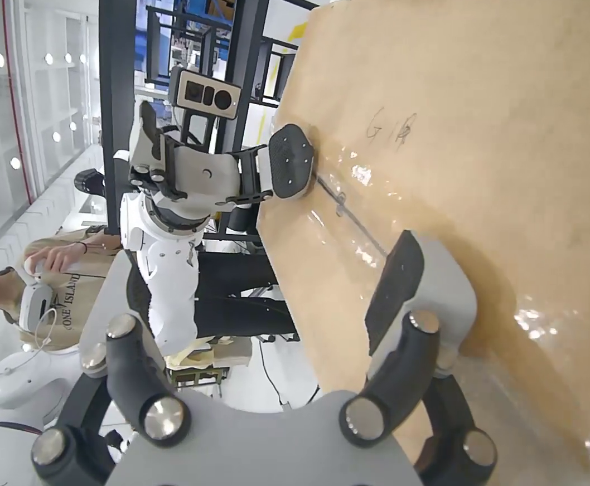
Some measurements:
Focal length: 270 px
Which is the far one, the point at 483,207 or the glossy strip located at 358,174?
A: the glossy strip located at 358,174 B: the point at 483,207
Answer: A
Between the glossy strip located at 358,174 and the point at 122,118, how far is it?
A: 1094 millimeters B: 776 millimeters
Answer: B
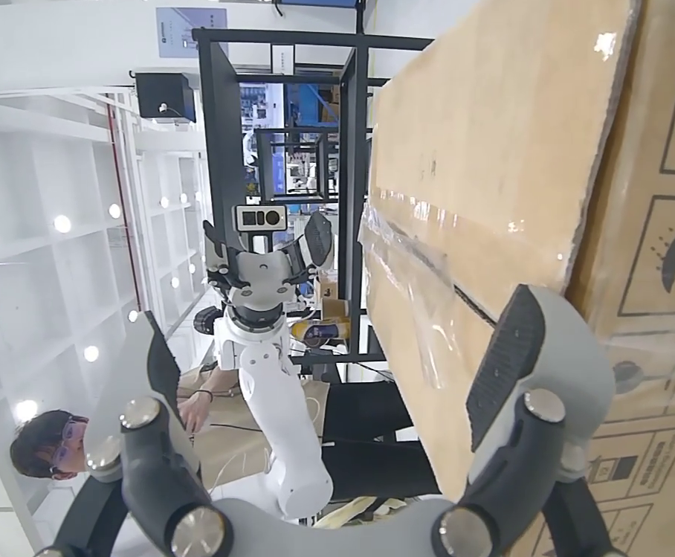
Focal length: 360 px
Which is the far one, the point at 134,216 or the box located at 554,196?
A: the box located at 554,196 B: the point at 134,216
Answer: B
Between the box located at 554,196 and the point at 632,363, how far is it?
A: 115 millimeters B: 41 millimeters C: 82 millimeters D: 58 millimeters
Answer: D
